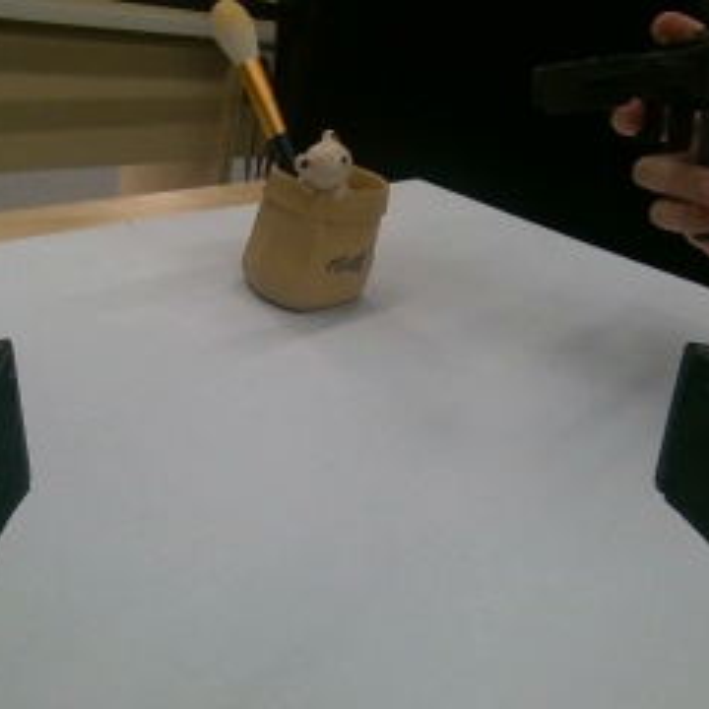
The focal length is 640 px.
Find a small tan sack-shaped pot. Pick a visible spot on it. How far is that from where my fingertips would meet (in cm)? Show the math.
Where the fingertips would meet: pixel (331, 366), depth ≈ 11.2 cm
Small tan sack-shaped pot: pixel (314, 225), depth ≈ 37.4 cm
Ahead = object depth - fingertip depth = 37.4 - 11.2 = 26.2 cm
Right of the fingertips ≈ 1.3 cm
Down from the fingertips ≈ -7.7 cm
Distance = √(ahead² + right² + down²) = √(26.2² + 1.3² + (-7.7)²) = 27.3 cm
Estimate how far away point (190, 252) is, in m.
0.453
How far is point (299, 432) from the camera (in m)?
0.296
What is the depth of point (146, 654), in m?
0.190
